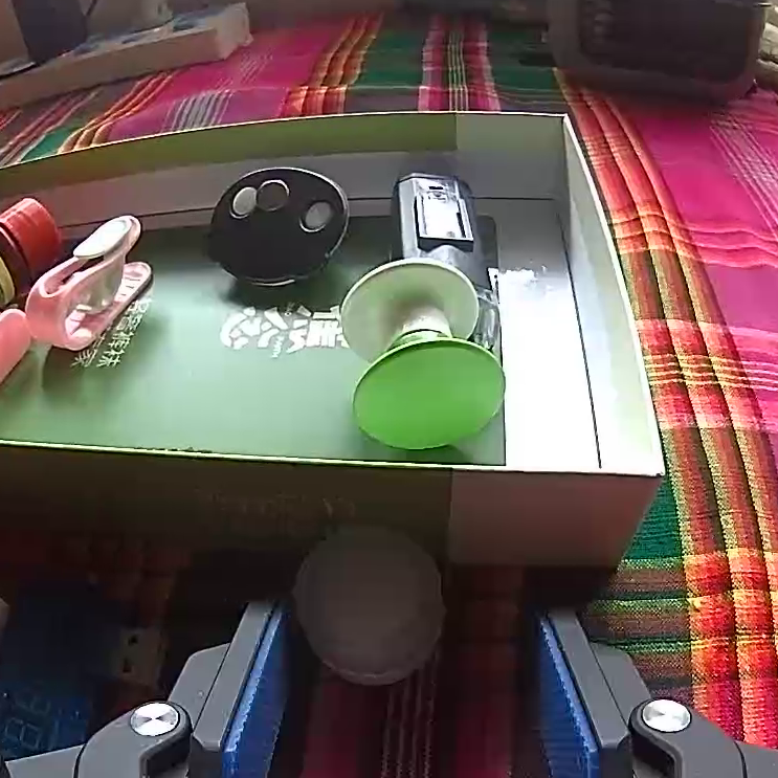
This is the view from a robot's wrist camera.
(1) Suppose the lens is sharp at the distance of the pale round cap at (371, 606). Is the black disc at (279, 224) blurry from being behind the focus or in front of the focus?
Solution: behind the focus
(2) Should I advise someone starting from the black disc at (279, 224) to search to the right in the image for the green suction cup at (428, 386)?
Solution: yes
(3) For a loop over y counting down from height-1 in top-left-origin pixel coordinates, which is reached first, the black disc at (279, 224) or the pale round cap at (371, 606)?
Solution: the pale round cap
